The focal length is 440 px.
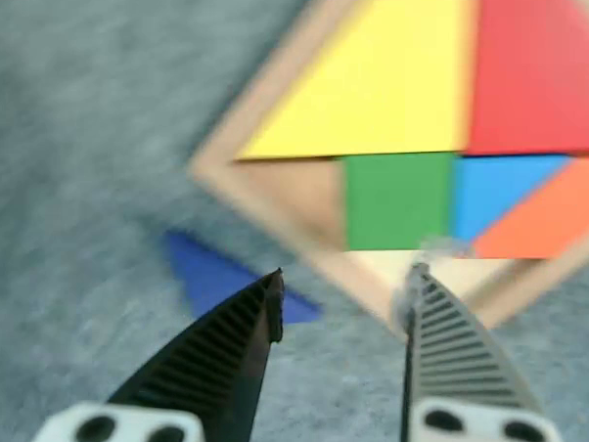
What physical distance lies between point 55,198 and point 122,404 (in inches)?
4.26

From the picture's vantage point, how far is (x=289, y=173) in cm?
14.5

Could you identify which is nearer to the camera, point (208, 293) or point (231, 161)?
point (231, 161)

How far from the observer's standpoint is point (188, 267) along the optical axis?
0.16 meters

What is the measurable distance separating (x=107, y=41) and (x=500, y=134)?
124mm

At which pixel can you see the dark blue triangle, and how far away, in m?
(209, 278), 0.164 m

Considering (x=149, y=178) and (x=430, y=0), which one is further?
(x=149, y=178)

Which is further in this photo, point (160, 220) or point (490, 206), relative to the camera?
point (160, 220)

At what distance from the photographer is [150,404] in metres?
0.08

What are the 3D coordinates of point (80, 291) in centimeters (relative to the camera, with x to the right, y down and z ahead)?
(-8.7, 2.9, 18.1)

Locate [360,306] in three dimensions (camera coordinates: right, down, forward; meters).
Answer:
(0.026, 0.034, 0.177)

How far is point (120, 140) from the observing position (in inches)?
5.98

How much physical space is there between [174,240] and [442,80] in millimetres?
102

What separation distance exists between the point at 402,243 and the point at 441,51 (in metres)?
0.06

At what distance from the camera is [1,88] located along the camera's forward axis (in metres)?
0.15

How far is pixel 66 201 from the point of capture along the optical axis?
0.16 metres

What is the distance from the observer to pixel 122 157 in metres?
0.15

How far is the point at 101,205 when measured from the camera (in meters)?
0.16
